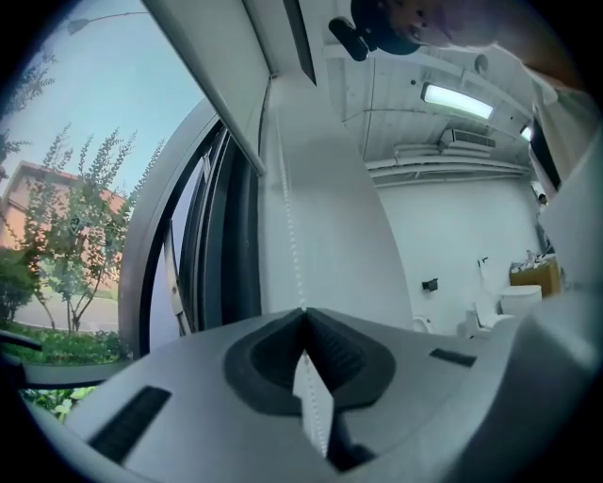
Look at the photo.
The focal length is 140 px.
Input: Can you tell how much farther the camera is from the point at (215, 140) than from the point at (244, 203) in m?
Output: It's 0.049 m farther away.
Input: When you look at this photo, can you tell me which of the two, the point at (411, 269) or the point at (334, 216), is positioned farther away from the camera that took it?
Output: Probably the point at (411, 269).
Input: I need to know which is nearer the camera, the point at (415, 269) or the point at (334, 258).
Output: It looks like the point at (334, 258) is nearer.
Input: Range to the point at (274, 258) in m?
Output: Maybe 0.234 m.
